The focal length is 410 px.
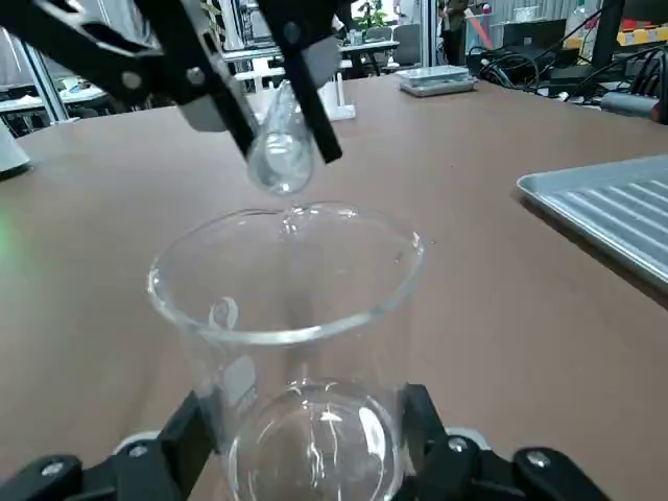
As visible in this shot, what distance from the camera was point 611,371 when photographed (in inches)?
7.43

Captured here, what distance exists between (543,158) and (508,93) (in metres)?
0.448

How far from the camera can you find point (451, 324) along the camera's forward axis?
23.1cm

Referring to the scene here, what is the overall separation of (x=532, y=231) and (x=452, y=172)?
0.518ft

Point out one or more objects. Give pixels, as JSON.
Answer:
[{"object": "beaker", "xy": [287, 314]}]

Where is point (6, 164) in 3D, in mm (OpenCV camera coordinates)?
(-525, -141, 641)

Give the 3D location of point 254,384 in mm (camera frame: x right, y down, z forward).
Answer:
(-29, 48, 146)

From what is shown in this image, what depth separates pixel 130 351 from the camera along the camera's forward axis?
0.789ft

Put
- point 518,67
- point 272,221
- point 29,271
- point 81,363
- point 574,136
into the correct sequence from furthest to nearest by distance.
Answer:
point 518,67
point 574,136
point 29,271
point 81,363
point 272,221

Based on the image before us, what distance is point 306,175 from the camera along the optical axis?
183mm

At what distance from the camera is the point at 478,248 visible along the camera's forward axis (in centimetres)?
29.9

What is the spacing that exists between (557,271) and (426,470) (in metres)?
0.217

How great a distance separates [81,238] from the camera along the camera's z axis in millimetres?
403

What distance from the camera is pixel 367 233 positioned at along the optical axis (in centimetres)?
23.8

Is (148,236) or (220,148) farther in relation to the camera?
(220,148)

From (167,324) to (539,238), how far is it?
27.1 centimetres

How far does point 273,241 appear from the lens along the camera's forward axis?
0.163 meters

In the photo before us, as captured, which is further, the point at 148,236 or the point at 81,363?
the point at 148,236
